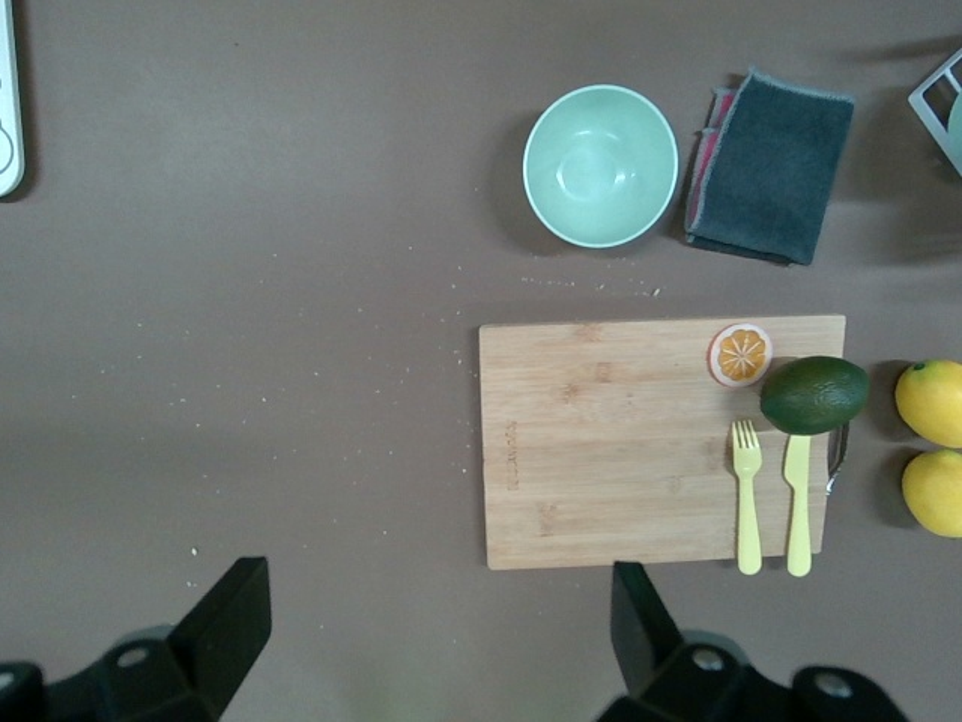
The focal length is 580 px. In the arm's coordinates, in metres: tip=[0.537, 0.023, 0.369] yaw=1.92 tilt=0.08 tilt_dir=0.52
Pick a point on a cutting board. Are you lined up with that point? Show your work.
Cutting board: pixel (606, 417)
Where the gripper would land: (463, 351)
Offset right in the picture ≈ 0.129 m
Offset up in the picture ≈ -0.061 m
Picture right, in the arm's axes = (cos(yaw), sin(yaw)) = (cos(1.92), sin(1.92)) = (-0.342, 0.940)
Picture up, in the arm's axes = (-sin(yaw), cos(yaw)) = (-0.940, -0.342)
Move = offset right × picture right + offset up × picture up = 0.129 × (-0.342, 0.940) + (-0.061) × (-0.940, -0.342) = (0.013, 0.142) m
New position = tip + move = (0.537, 0.023) + (0.013, 0.142) = (0.550, 0.165) m
Distance to move = √(0.013² + 0.142²) = 0.143 m
Lined up (within 0.02 m)? 0.143 ≥ 0.02, so no
